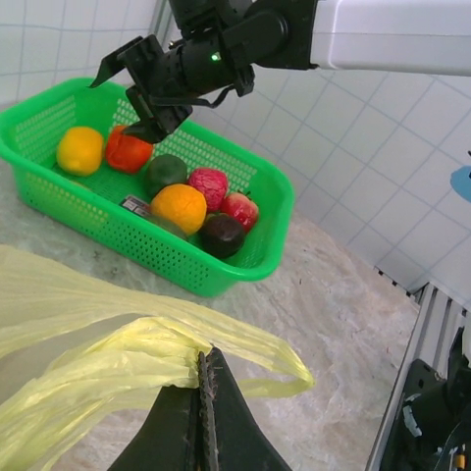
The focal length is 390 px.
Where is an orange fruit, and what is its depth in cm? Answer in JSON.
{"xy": [180, 203], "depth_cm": 50.1}
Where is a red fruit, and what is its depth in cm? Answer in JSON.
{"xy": [210, 182], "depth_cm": 57.4}
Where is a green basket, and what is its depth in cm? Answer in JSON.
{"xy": [25, 134], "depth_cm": 49.4}
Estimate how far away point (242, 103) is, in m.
0.79
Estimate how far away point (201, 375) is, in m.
0.08
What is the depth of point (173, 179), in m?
0.56
